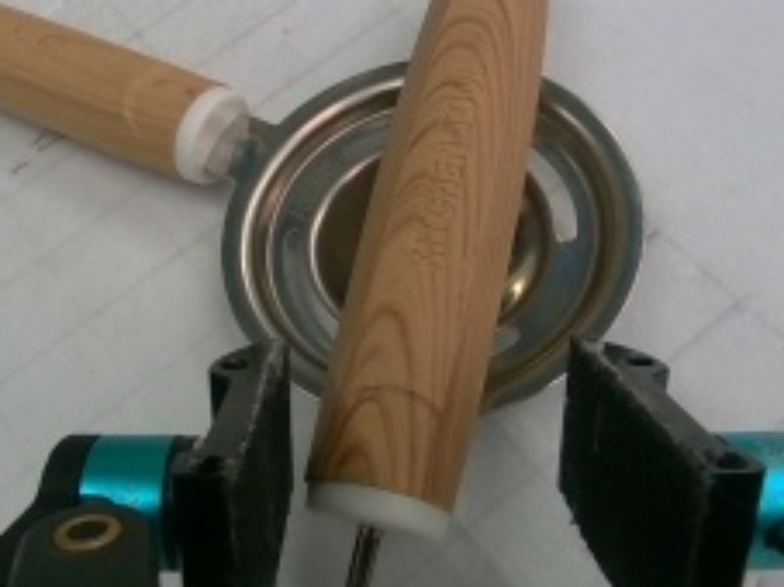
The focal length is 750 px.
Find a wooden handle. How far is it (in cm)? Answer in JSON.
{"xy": [419, 312], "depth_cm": 10.2}
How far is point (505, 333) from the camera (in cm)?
12.2
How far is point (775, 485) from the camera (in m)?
0.070
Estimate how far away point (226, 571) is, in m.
0.068
